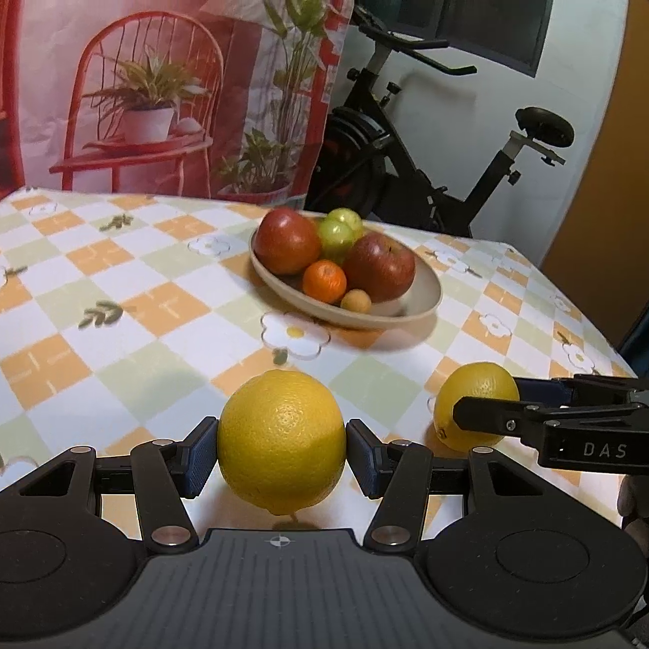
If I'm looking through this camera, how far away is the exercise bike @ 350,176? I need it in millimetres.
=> About 1316 millimetres.
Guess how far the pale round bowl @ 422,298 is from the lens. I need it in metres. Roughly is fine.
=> About 0.35 metres.
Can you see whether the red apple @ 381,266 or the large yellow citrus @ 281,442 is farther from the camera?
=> The red apple.
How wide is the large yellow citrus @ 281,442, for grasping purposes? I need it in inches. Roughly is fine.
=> About 2 inches.
